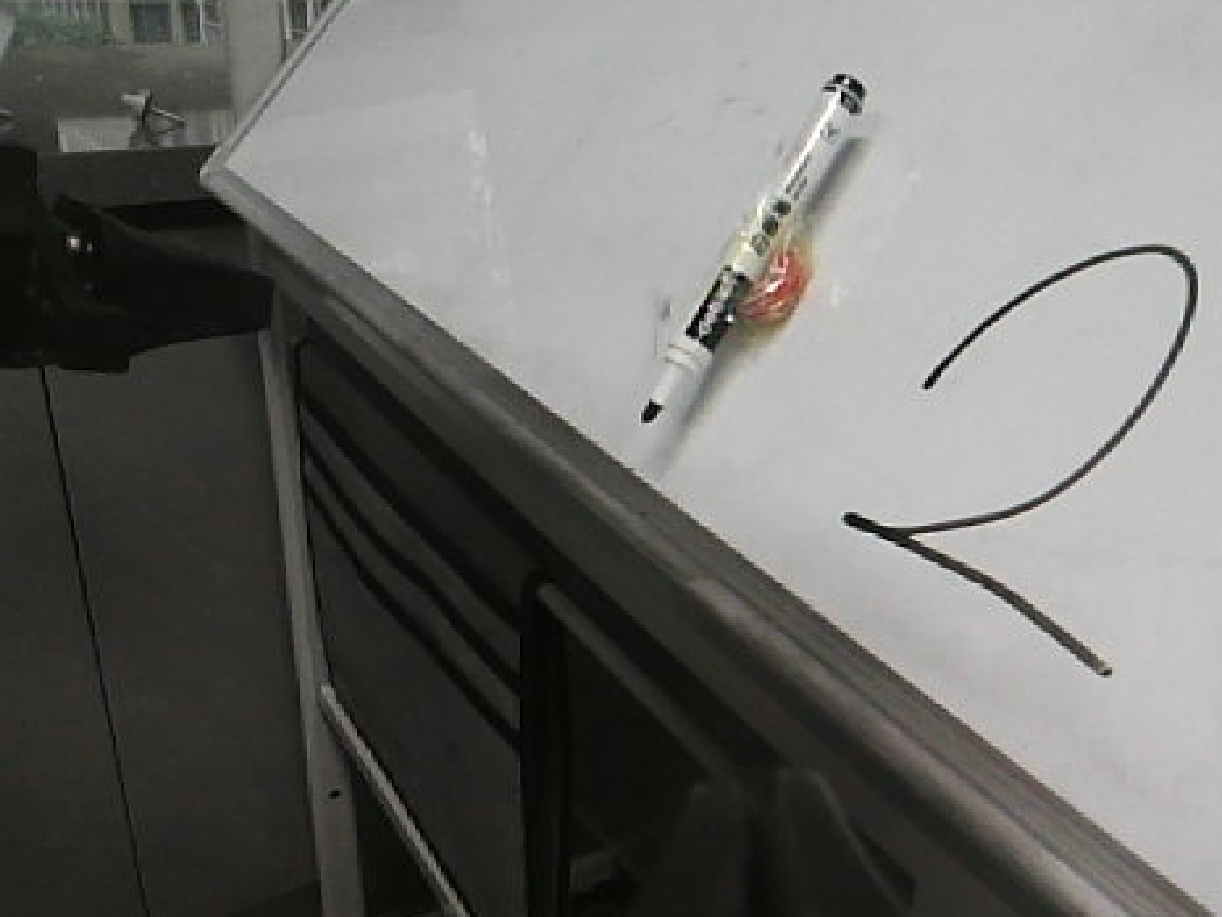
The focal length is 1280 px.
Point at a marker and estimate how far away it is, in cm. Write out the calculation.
Position in the image: (760, 237)
Endpoints: (647, 421), (855, 80)
Size in the image = sqrt((855 - 647)^2 + (421 - 80)^2) = 399 px
Physical size: about 13.4 cm
Depth = focal length * physical size / size in the image = 1280 * 13.4 / 399 = 43.0 cm
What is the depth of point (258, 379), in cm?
104.2
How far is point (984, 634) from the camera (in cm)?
32.6
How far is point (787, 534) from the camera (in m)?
0.386
